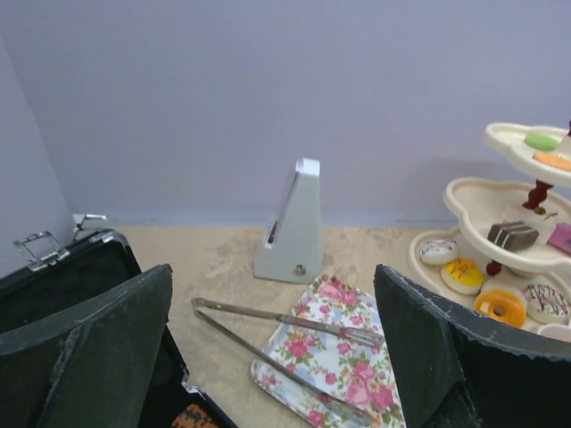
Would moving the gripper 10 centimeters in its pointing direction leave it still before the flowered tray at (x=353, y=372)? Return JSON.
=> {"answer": false}
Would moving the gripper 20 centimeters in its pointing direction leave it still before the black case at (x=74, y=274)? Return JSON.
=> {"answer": false}
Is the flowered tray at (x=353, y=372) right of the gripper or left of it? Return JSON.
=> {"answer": "right"}
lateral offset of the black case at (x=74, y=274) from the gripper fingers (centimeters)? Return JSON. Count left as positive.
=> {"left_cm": 17.5}
